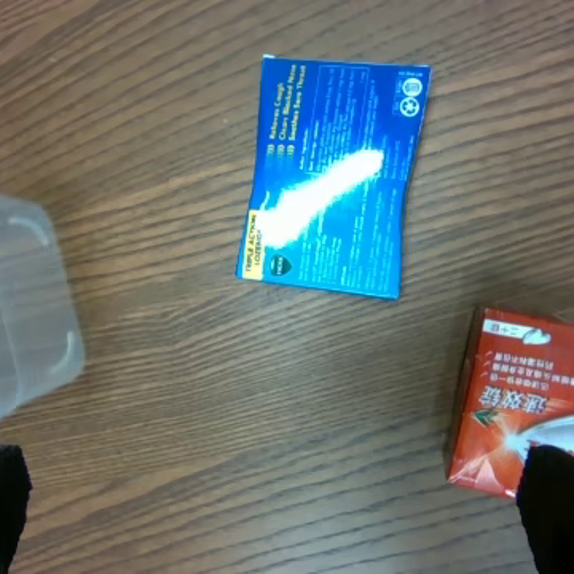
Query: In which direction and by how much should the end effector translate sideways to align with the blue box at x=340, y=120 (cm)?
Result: 3 cm right.
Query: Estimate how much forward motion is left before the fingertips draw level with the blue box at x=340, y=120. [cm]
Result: Approximately 19 cm.
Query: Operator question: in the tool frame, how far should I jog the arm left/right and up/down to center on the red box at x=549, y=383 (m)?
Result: 0.13 m right, 0.07 m down.
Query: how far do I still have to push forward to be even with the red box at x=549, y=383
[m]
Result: Approximately 0.12 m.
